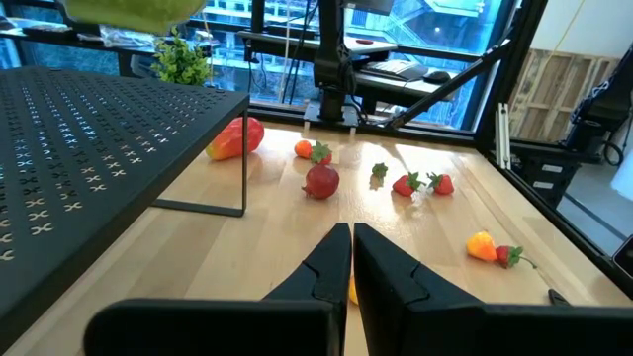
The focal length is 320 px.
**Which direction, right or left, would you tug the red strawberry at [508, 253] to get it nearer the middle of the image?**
Left

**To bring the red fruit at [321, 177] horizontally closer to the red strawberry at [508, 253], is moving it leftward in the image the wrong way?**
Yes

